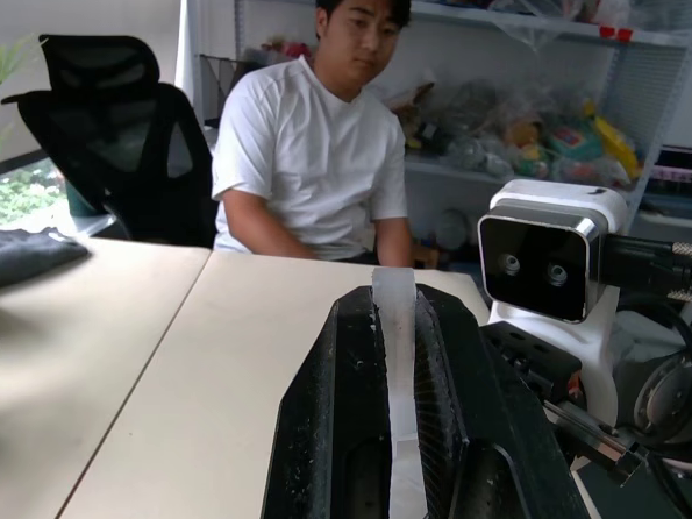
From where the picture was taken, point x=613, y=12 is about 1378 mm away.
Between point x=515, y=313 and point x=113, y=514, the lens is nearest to point x=515, y=313.
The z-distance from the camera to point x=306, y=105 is 921 mm.
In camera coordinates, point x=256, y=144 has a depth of 897 mm.
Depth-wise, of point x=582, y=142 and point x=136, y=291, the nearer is point x=136, y=291.
